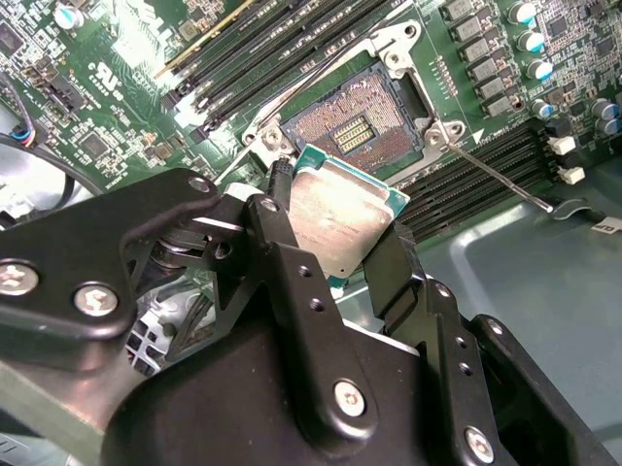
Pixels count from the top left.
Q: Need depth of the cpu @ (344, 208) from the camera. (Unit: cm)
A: 14.8 centimeters.
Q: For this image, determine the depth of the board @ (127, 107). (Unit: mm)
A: I'd estimate 197 millimeters.
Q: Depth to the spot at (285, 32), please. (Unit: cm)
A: It's 17.5 centimeters away.
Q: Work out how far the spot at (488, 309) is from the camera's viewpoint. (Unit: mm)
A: I'd estimate 192 millimeters.
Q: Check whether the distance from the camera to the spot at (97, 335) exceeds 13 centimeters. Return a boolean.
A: False
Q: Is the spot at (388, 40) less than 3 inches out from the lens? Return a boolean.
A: False
